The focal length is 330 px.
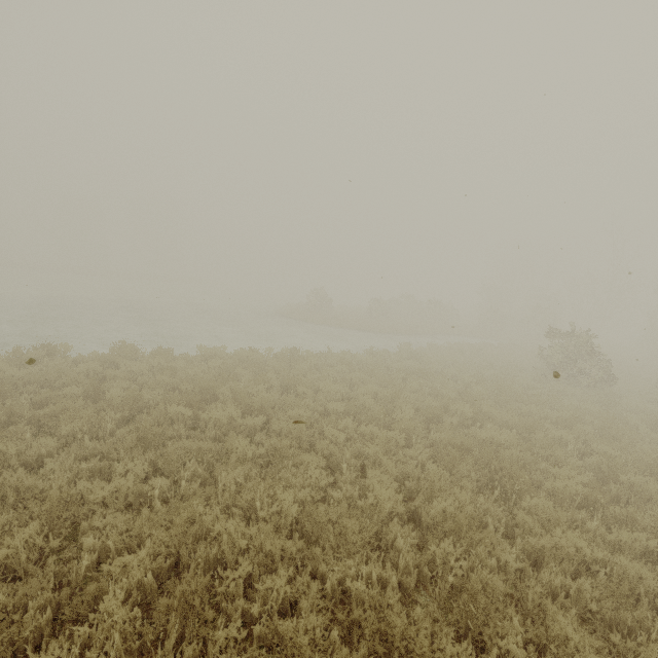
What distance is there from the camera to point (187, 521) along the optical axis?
4.22 metres

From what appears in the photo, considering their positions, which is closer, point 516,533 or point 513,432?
point 516,533

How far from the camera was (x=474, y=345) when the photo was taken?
22234 millimetres

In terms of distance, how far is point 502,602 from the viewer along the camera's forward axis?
378 centimetres

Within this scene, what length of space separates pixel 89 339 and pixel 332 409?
12.5m

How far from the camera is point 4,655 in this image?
2.96 m

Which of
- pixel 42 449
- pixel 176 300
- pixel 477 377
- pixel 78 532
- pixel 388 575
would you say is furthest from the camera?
pixel 176 300

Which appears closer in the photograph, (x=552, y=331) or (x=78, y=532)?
(x=78, y=532)

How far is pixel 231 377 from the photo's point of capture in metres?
10.2

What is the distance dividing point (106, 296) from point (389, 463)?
3206 cm

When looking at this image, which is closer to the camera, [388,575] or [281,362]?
[388,575]

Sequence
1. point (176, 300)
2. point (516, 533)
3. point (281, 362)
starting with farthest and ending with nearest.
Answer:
point (176, 300) > point (281, 362) > point (516, 533)

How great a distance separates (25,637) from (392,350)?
18818 millimetres

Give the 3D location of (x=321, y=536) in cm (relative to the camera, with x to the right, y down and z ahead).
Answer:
(-11, 295, 469)

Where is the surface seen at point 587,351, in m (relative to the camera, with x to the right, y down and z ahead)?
(11.16, 0.95, 14.20)

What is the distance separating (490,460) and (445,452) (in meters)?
1.04

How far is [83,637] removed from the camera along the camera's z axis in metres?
3.07

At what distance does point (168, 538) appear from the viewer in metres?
3.82

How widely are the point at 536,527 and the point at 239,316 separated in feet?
81.5

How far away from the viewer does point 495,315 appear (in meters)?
34.3
